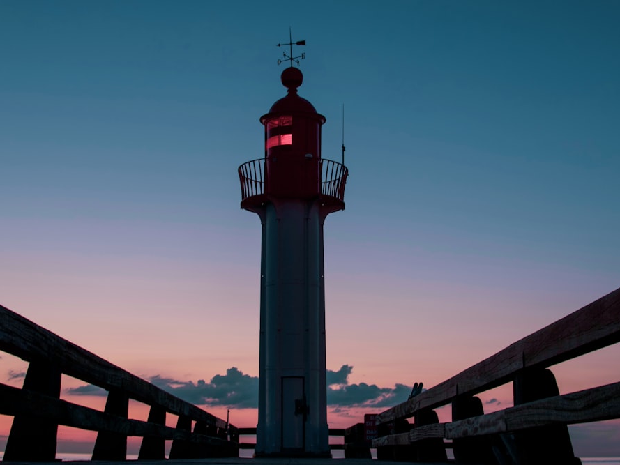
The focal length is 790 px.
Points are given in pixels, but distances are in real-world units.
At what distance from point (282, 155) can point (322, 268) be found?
9.20 feet

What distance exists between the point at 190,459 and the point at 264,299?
789 centimetres

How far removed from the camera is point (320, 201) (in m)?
18.3

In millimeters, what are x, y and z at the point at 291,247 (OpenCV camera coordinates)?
(-411, 331, 17919)

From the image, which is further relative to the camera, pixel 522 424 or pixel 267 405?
pixel 267 405

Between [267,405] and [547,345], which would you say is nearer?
[547,345]

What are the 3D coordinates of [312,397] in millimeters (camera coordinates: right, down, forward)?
(46, 3637, 17517)

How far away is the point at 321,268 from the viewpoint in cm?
1818

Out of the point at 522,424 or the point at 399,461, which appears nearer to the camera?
the point at 522,424

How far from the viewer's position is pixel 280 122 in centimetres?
1882

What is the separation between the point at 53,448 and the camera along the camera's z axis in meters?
5.24

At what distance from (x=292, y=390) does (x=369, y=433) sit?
6.32 feet

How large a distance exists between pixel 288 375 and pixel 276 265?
8.08 feet

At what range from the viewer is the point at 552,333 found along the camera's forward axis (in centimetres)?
411

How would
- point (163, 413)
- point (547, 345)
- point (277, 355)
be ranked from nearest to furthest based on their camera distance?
1. point (547, 345)
2. point (163, 413)
3. point (277, 355)

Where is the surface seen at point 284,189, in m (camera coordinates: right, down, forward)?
(-0.58, -0.97, 18.14)

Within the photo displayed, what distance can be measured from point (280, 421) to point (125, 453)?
1050 centimetres

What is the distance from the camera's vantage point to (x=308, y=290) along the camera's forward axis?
17.8 metres

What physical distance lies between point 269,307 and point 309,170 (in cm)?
332

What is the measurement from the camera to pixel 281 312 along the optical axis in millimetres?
17714

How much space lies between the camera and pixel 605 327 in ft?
11.4

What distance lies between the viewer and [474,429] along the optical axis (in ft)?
18.7

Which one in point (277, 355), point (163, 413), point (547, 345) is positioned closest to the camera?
point (547, 345)
